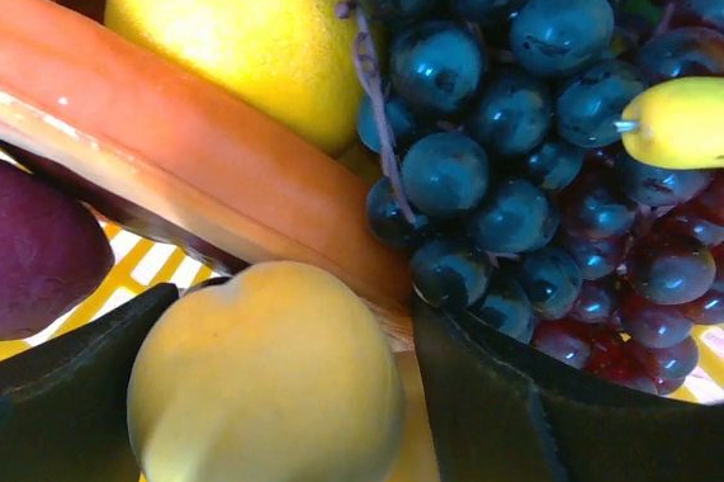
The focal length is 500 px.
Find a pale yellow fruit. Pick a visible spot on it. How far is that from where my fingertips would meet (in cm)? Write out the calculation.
Where the fingertips would meet: at (293, 297), depth ≈ 14.9 cm
Pale yellow fruit: at (268, 401), depth ≈ 8.8 cm
Ahead = object depth - fingertip depth = 8.8 - 14.9 = -6.1 cm
Right of the fingertips ≈ -0.2 cm
Down from the fingertips ≈ 1.1 cm
Distance = √(ahead² + right² + down²) = √((-6.1)² + (-0.2)² + 1.1²) = 6.2 cm
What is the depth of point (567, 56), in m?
0.10
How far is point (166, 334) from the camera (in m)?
0.10
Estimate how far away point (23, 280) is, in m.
0.12
